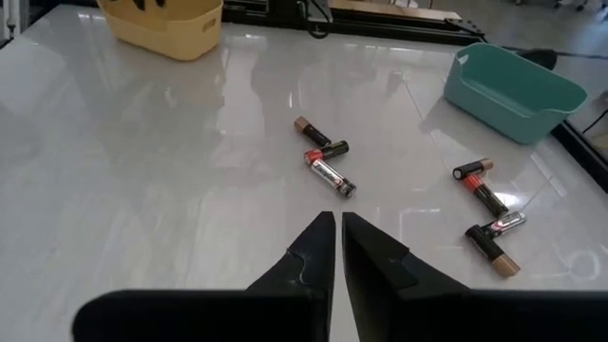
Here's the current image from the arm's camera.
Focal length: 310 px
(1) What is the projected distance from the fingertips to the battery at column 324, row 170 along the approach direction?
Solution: Approximately 19.0 centimeters.
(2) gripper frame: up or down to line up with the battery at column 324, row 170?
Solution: Down.
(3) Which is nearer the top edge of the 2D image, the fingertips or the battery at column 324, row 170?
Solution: The battery at column 324, row 170.
